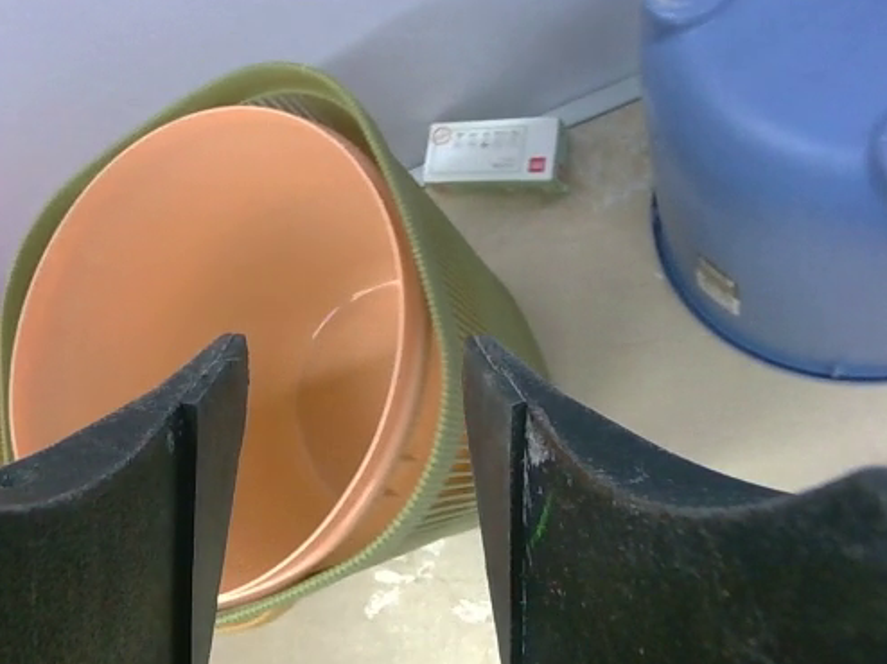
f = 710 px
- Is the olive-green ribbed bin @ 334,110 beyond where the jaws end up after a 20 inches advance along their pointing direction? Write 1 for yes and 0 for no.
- 0
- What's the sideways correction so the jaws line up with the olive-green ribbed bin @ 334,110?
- From here, 1.1 centimetres left.
